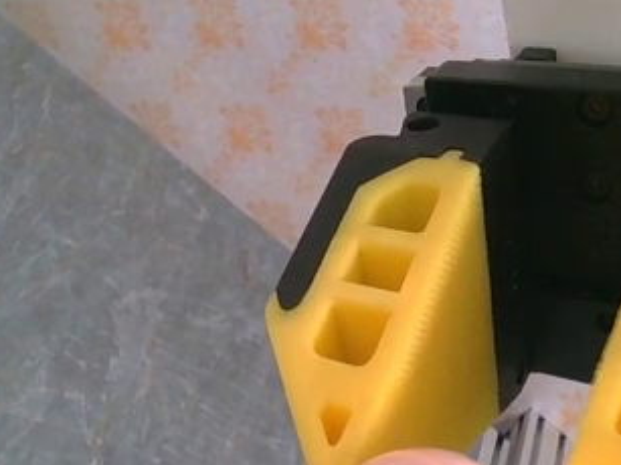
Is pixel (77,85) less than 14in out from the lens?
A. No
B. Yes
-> A. No
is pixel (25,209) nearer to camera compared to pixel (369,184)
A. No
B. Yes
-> A. No
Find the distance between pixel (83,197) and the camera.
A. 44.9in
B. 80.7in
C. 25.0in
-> C. 25.0in
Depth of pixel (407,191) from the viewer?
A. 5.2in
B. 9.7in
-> A. 5.2in
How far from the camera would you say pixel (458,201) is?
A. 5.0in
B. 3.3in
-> A. 5.0in
